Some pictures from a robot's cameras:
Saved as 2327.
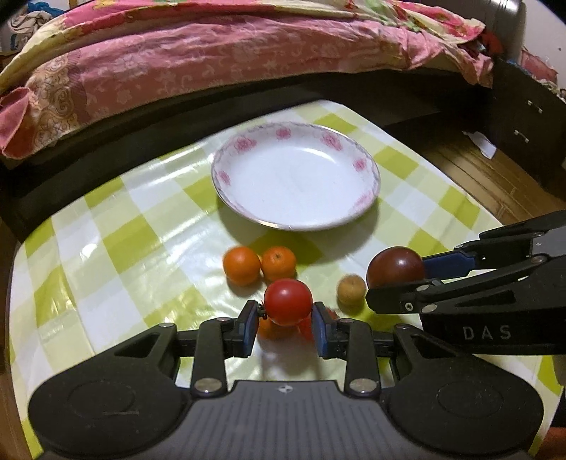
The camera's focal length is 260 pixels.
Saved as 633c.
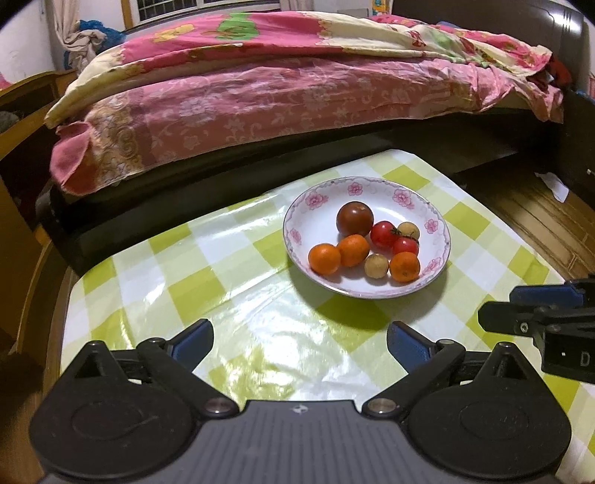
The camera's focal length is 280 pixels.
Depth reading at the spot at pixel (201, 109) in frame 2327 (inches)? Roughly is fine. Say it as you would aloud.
twelve inches
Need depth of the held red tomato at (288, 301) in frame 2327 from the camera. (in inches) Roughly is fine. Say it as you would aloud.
six inches
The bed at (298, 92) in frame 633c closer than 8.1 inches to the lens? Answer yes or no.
no
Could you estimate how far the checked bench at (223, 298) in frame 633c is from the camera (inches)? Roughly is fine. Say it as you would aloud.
eleven inches
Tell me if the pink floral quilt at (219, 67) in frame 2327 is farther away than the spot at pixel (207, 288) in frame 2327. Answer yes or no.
yes
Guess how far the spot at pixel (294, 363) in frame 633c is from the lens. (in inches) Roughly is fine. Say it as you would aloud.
nine inches
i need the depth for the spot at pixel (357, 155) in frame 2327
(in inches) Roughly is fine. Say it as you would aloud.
twelve inches
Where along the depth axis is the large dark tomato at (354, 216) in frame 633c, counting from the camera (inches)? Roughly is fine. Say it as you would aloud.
eleven inches
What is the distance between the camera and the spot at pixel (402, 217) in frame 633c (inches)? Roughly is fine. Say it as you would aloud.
thirteen inches
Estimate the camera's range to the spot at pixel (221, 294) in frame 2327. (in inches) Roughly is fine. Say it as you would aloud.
nine inches
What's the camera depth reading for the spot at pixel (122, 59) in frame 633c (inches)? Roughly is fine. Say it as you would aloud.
eleven inches
